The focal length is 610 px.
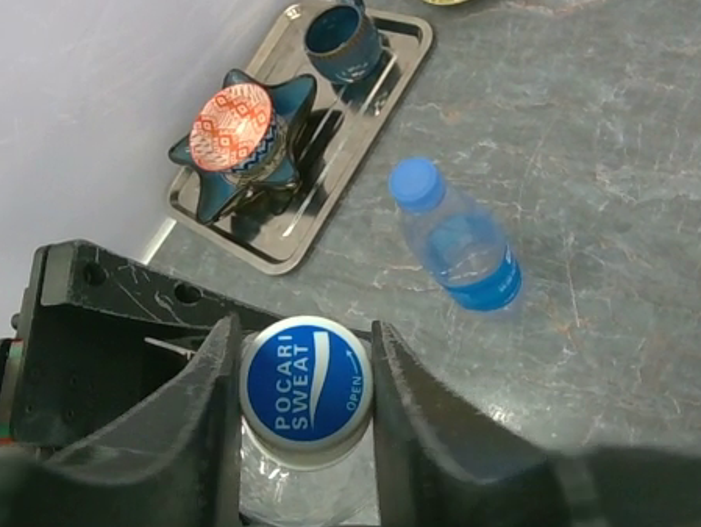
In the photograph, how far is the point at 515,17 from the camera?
66.5 cm

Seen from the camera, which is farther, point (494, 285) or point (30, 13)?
point (30, 13)

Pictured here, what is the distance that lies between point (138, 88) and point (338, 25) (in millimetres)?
258

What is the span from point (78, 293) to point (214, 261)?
558 millimetres

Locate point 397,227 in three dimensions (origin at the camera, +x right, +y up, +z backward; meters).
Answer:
(0.048, 0.037, -0.636)

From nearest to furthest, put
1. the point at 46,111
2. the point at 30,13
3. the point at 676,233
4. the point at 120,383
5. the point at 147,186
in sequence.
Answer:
the point at 120,383 → the point at 676,233 → the point at 30,13 → the point at 46,111 → the point at 147,186

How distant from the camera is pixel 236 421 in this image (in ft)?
0.283

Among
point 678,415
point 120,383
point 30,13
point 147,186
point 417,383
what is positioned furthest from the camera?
point 147,186

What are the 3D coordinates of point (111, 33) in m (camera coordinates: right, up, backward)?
(-0.277, 0.266, -0.683)

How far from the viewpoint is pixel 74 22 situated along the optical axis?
647 millimetres

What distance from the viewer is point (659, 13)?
0.593 meters

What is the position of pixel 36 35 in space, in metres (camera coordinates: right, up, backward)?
(-0.335, 0.243, -0.625)

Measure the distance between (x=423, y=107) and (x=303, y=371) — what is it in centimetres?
59.7

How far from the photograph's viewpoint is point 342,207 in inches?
26.61

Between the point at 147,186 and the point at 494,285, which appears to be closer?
the point at 494,285

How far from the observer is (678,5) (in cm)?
58.9

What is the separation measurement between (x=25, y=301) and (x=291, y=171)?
1.684 feet

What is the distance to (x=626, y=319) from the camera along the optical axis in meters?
0.510

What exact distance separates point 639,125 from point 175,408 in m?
0.574

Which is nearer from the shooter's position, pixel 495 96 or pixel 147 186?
pixel 495 96

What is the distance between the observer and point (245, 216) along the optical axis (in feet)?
2.408

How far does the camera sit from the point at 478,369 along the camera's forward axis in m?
0.548

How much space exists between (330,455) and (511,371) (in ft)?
1.461
